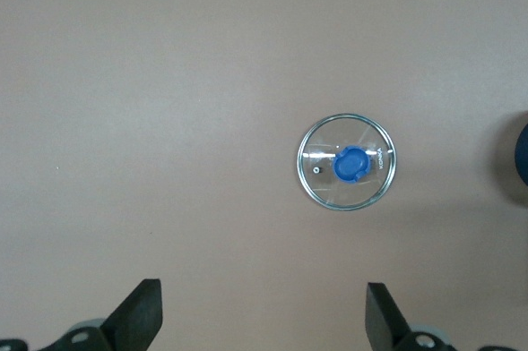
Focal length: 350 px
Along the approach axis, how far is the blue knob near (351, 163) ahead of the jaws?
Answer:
395 mm.
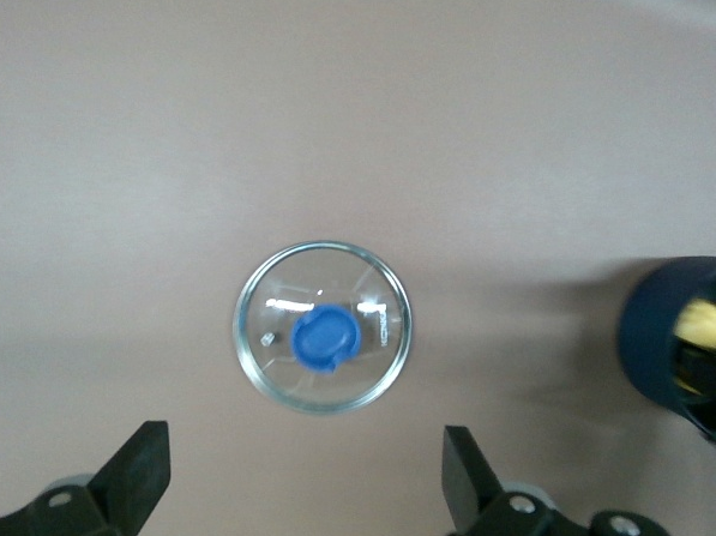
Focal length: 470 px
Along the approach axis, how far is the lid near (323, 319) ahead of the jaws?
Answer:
237 mm.
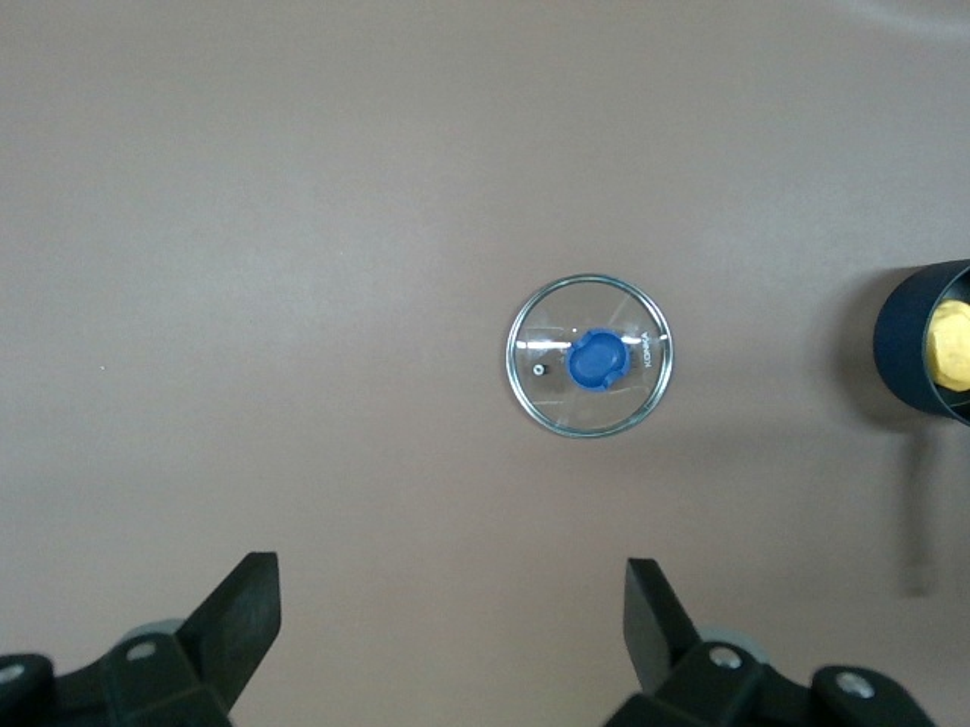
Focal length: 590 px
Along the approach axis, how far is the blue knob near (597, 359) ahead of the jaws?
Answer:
397 mm.
